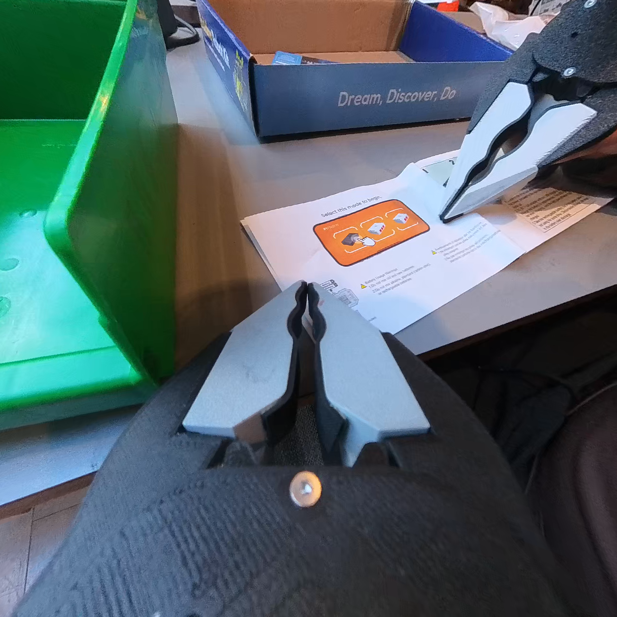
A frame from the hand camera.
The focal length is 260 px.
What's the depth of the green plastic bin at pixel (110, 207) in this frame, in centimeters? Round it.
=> 7cm
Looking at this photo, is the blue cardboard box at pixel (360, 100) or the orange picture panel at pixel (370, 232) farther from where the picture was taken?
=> the blue cardboard box
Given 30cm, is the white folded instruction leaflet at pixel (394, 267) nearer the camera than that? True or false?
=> true
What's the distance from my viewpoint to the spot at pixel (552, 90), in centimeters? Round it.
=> 19cm
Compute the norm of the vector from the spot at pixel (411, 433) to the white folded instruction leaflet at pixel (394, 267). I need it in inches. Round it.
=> 6in
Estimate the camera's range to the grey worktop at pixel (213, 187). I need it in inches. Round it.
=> 9in
